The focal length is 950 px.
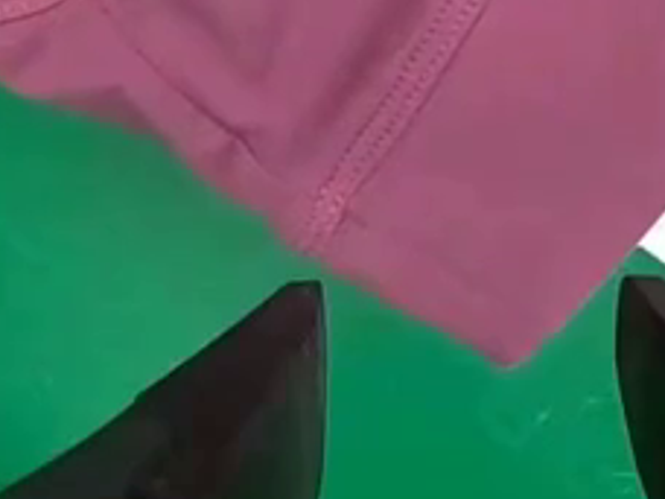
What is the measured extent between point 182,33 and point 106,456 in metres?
0.09

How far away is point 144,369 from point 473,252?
0.09 metres

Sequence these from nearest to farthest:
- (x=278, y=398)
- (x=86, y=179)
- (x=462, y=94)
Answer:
1. (x=278, y=398)
2. (x=462, y=94)
3. (x=86, y=179)

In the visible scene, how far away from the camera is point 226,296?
21.0 centimetres

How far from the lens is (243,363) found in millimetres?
83

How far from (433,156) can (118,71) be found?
0.170ft

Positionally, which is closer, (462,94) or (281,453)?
(281,453)

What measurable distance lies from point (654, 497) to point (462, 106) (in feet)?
0.22

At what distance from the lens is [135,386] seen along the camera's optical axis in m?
0.21

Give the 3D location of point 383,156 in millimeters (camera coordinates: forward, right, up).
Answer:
(148, 8, 15)

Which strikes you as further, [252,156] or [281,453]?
[252,156]

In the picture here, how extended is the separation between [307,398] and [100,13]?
0.08 m

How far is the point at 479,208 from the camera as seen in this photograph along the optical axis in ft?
0.50

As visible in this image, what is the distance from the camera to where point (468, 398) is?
0.750 feet

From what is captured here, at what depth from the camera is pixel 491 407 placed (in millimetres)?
231

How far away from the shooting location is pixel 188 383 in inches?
3.14

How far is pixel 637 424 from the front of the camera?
9.8 centimetres

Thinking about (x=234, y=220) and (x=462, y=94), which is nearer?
(x=462, y=94)

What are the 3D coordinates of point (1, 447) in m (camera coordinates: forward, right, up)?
(0.214, -0.072, -0.043)

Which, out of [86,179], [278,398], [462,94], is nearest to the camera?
[278,398]

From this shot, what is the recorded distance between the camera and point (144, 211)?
0.20m

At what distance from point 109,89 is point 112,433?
9.2 centimetres

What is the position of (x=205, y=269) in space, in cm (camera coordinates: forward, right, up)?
(20.7, -2.7, -0.4)
